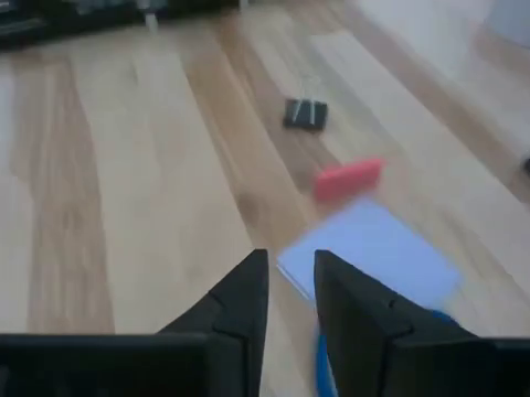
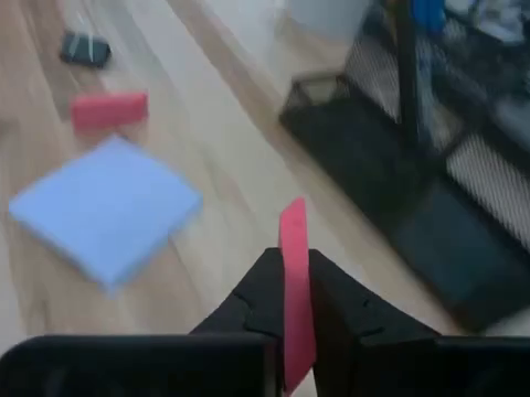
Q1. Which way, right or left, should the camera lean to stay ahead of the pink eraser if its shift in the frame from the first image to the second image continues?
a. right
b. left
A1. b. left

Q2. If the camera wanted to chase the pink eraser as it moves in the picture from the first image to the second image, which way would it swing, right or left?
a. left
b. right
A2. a. left

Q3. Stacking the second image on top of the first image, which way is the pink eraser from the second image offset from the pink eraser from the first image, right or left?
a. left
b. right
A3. a. left

